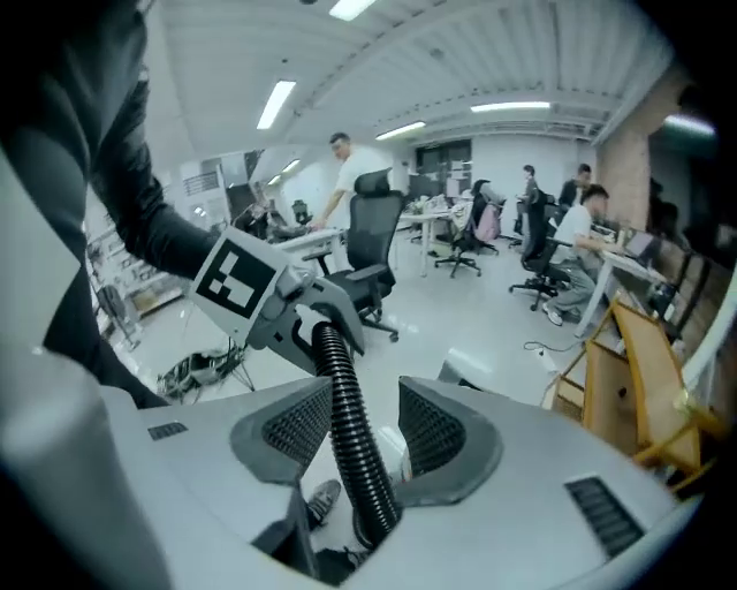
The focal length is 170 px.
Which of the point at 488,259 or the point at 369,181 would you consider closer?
the point at 369,181

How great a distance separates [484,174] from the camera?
3526 millimetres

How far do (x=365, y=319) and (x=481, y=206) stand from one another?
186.7 cm

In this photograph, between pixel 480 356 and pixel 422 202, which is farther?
pixel 422 202

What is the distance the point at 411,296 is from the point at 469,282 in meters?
0.818

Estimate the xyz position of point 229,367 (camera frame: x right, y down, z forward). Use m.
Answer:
(-1.061, 0.592, 1.122)

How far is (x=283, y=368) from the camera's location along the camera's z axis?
1.175 metres

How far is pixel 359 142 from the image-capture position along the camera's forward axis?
11.492 feet

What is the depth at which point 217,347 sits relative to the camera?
4.266ft

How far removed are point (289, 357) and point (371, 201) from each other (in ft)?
3.881

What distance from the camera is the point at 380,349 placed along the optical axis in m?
1.253

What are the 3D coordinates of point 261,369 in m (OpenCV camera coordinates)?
(-0.782, 0.592, 1.170)

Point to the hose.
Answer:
(344, 414)

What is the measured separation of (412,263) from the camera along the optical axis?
8.950 feet

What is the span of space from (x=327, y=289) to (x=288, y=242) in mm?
1189

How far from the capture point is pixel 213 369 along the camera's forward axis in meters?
1.009

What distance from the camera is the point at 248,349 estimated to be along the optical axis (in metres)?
1.361

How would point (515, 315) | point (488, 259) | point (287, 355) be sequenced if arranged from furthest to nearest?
1. point (488, 259)
2. point (515, 315)
3. point (287, 355)
